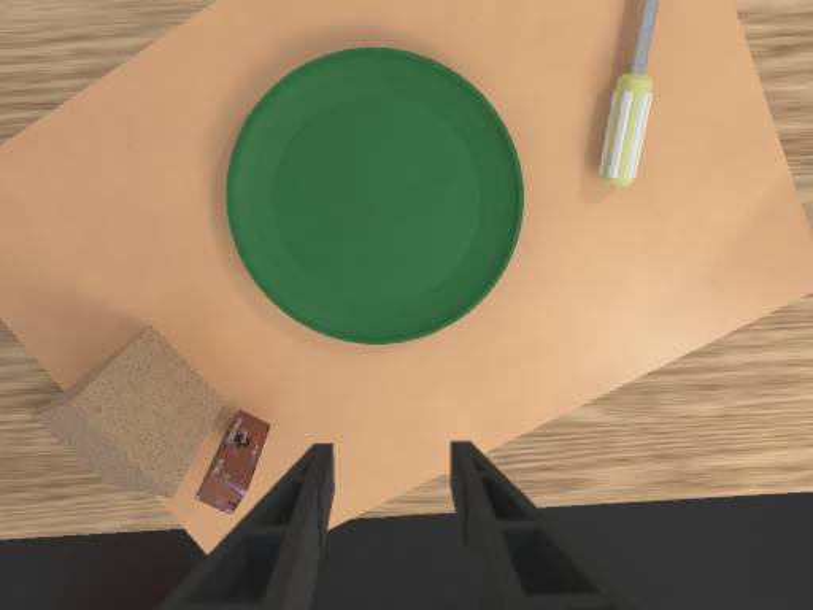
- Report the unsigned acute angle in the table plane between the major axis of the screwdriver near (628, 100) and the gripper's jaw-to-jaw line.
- ~85 deg
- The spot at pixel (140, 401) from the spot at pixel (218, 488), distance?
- ~7 centimetres
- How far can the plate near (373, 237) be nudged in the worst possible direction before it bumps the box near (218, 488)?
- ~9 centimetres
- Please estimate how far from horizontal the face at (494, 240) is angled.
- ~21 deg
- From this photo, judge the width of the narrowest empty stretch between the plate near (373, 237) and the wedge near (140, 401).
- ~8 centimetres
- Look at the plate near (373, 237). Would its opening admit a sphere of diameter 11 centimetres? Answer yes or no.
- yes
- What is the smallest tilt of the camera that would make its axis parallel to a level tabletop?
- ~70 deg
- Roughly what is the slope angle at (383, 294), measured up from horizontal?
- ~0 deg
